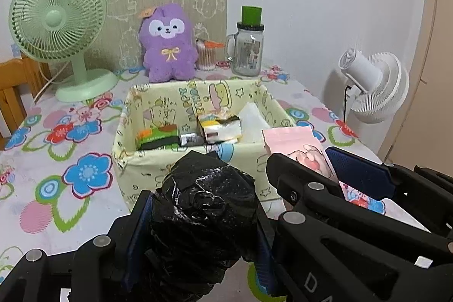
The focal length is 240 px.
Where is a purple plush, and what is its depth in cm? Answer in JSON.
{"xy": [165, 35], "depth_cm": 54.8}
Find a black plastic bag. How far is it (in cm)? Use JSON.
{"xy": [204, 206], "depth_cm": 8.3}
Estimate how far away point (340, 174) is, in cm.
12.9
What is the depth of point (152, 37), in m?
0.552
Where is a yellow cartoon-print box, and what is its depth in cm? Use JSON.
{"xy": [176, 102], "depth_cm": 34.6}
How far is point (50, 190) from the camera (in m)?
0.293
